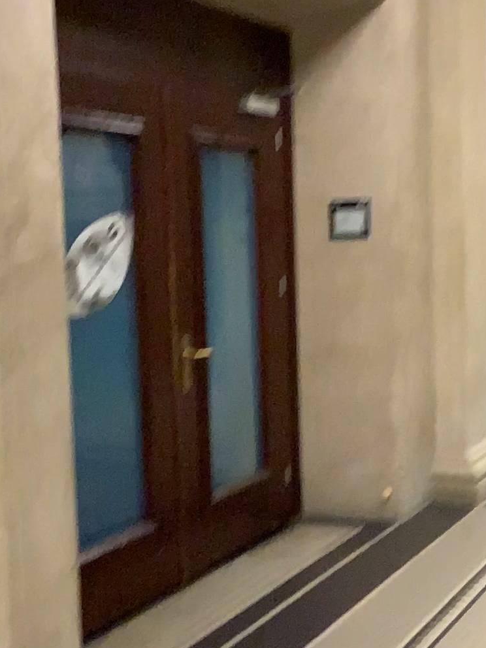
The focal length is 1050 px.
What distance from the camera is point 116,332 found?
420 centimetres

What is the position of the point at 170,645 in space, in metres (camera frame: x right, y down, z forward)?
(-0.27, 1.20, 3.90)

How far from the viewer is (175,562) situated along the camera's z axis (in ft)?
15.1

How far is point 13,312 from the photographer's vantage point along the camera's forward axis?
2850mm

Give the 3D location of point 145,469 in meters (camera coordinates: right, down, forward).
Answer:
(-0.41, 0.61, 4.42)

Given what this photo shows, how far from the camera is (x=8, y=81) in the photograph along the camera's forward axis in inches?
112

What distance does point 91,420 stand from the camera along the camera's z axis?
4.07 metres

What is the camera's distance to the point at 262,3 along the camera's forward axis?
4898 millimetres

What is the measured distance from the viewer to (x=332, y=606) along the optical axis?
4.28 metres

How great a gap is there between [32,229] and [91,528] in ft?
5.15

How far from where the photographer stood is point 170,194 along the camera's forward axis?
448 cm

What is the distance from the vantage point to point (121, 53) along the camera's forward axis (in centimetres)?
422

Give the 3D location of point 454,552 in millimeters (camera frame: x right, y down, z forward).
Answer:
(990, 1071, 4909)
